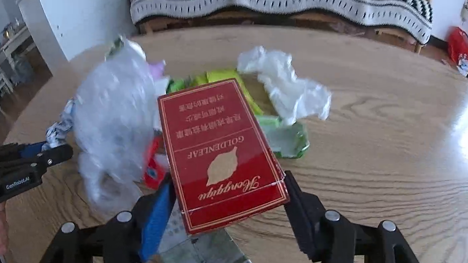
40 millimetres: is the red cardboard cigarette box wider than that? Yes or no? Yes
